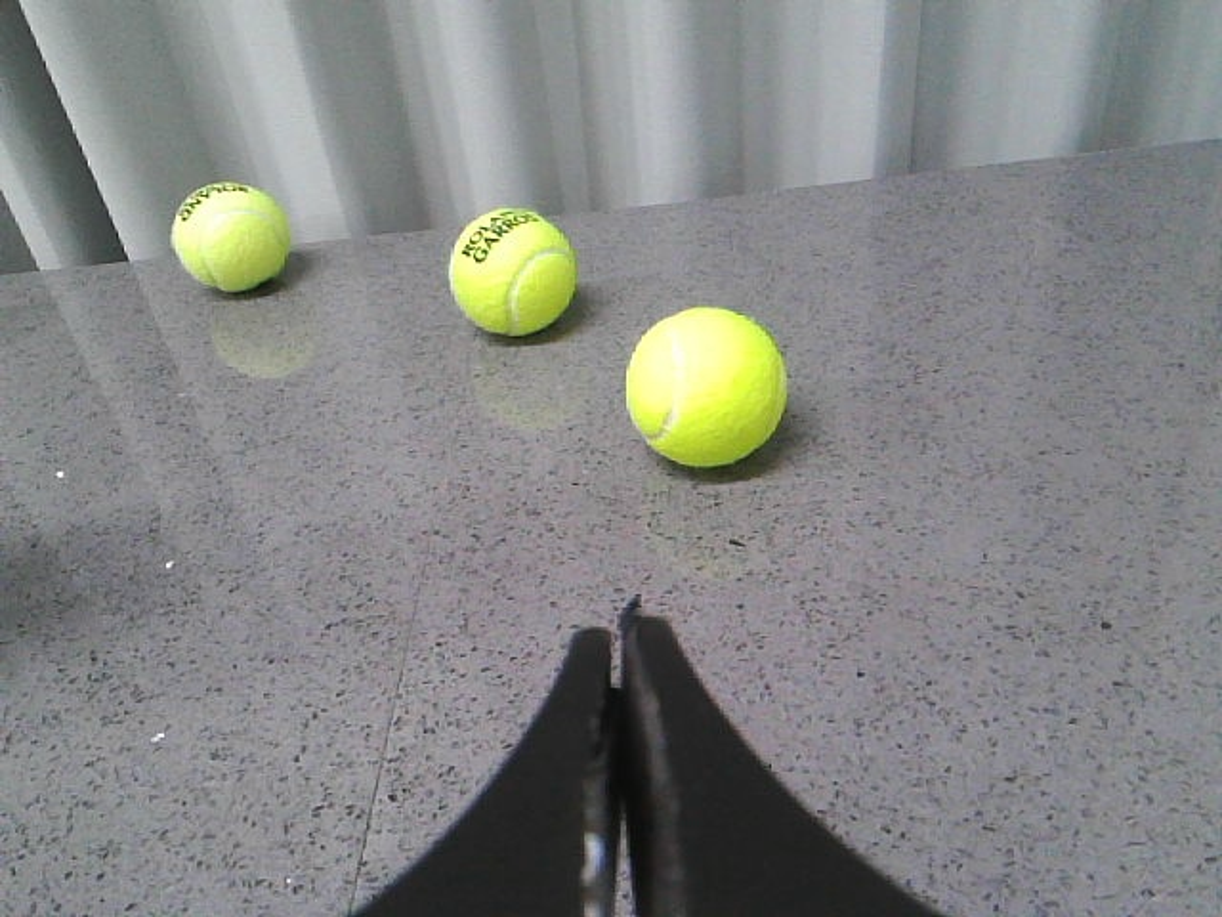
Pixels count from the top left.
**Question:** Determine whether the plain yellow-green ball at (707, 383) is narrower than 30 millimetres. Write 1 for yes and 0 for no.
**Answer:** 0

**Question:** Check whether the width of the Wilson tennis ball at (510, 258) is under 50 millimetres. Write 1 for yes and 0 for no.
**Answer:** 0

